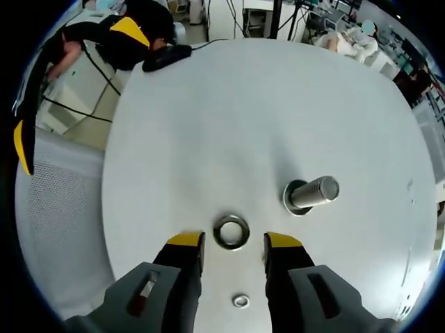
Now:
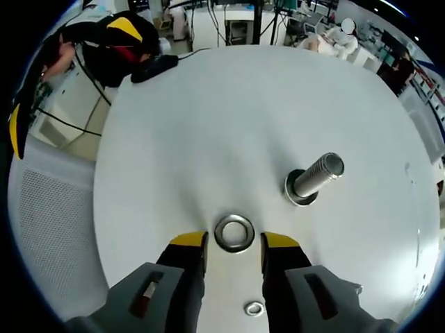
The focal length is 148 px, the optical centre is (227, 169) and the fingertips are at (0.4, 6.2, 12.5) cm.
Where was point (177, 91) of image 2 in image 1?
[189, 85]
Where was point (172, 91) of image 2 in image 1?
[184, 85]
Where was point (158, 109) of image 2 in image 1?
[168, 104]
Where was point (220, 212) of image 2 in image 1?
[219, 212]
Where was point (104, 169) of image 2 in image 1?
[113, 162]
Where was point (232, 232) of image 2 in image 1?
[230, 230]
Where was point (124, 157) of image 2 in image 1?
[132, 151]
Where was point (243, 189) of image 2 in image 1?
[244, 192]
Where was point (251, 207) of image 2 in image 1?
[249, 210]
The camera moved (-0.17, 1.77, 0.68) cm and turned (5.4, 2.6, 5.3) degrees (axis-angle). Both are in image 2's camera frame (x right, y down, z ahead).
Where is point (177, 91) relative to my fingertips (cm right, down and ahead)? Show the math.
Same point in image 1: (189, 85)
Lens distortion: significant, but it mostly cancels in the depth
With the camera's turn undone = (189, 85) rotated by (-5.4, -2.6, -5.3) degrees = (177, 106)
Parallax in y = 106 − 91 = 15 px
Pixels from centre = 106 − 169 = -63 px
Depth = (focal length × move down − pixels from centre × move ahead) / parallax = (148 × 1.77 − (-63) × 0.68) / 15 = (261.96 − (-42.84)) / 15 = 304.8 / 15 = 20.3 cm
Right of the camera ≈ -8.0 cm
Down from the camera ≈ -12.6 cm
Offset = (right, down, depth) − fingertips = (-8.0, -12.6, 20.3) − (0.4, 6.2, 12.5) = (-8.4, -18.8, 7.8) cm
Between the fingers? no
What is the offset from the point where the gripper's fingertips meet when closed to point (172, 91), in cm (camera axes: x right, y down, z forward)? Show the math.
Same point in image 1: (184, 85)
Lens distortion: significant, but it mostly cancels in the depth
With the camera's turn undone = (184, 85) rotated by (-5.4, -2.6, -5.3) degrees = (172, 106)
Parallax in y = 106 − 91 = 15 px
Pixels from centre = 106 − 169 = -63 px
Depth = (focal length × move down − pixels from centre × move ahead) / parallax = (148 × 1.77 − (-63) × 0.68) / 15 = (261.96 − (-42.84)) / 15 = 304.8 / 15 = 20.3 cm
Right of the camera ≈ -8.9 cm
Down from the camera ≈ -12.6 cm
Offset = (right, down, depth) − fingertips = (-8.9, -12.6, 20.3) − (0.4, 6.2, 12.5) = (-9.3, -18.8, 7.8) cm
Between the fingers? no
